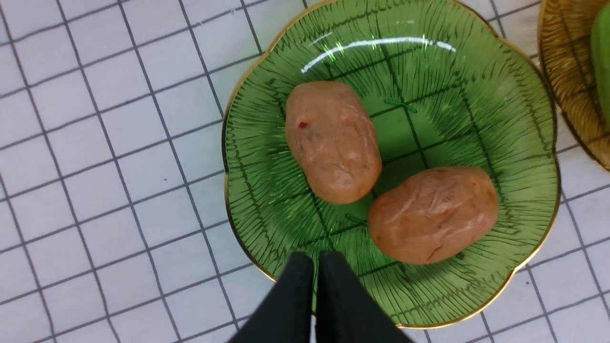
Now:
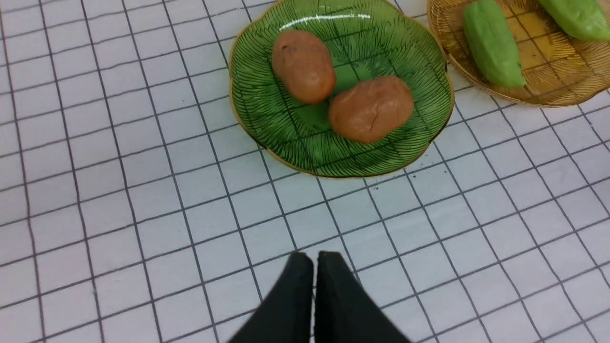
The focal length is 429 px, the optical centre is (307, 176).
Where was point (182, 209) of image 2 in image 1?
[179, 341]
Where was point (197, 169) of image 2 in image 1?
[192, 284]
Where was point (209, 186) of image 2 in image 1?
[210, 309]
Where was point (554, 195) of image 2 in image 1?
out of view
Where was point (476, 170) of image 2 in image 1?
[571, 280]
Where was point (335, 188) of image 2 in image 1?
hidden
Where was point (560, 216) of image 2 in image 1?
out of view
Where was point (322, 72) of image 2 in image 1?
[359, 171]
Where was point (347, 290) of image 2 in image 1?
on the gripper
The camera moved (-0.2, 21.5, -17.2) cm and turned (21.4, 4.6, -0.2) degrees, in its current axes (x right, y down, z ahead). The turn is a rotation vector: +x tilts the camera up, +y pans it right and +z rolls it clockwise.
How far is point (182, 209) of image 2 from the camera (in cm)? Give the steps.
Same point in image 1: (179, 341)
Lens distortion: small
With the camera's turn undone = (179, 341) rotated by (-21.4, -4.6, 0.2) degrees = (98, 578)
Shift in y = 578 - 209 = 369 px
Pixels from centre = 578 - 176 = 402 px
Depth = (focal length * move down - pixels from centre * move ahead) / shift = (429 * 21.5 - 402 * (-17.2)) / 369 = (9223.5 - (-6914.4)) / 369 = 16137.9 / 369 = 43.7 cm
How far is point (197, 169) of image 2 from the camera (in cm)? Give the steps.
Same point in image 1: (192, 284)
Lens distortion: small
With the camera's turn undone = (192, 284) rotated by (-21.4, -4.6, 0.2) degrees = (126, 488)
Shift in y = 488 - 169 = 319 px
Pixels from centre = 488 - 176 = 312 px
Depth = (focal length * move down - pixels from centre * move ahead) / shift = (429 * 21.5 - 312 * (-17.2)) / 319 = (9223.5 - (-5366.4)) / 319 = 14589.9 / 319 = 45.7 cm
